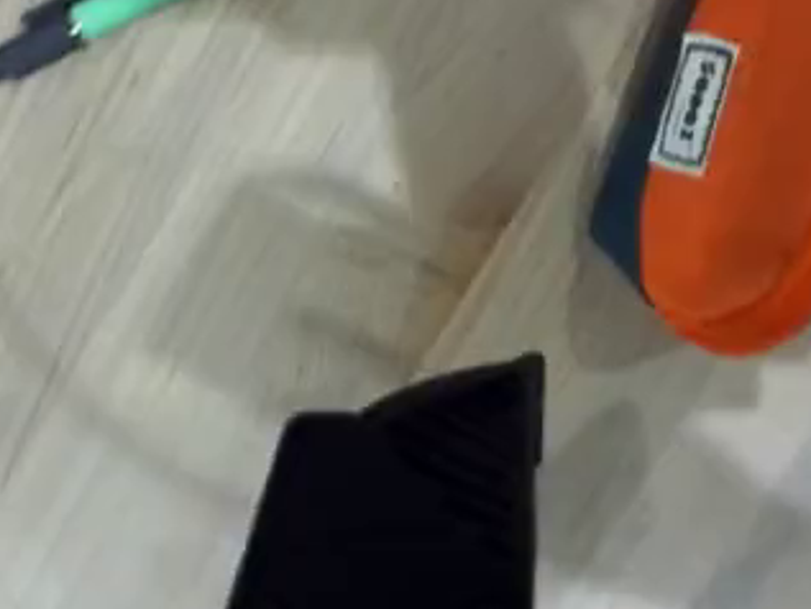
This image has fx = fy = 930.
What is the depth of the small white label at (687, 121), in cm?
25.3
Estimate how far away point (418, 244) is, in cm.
29.8
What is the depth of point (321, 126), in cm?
28.4
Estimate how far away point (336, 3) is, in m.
0.277
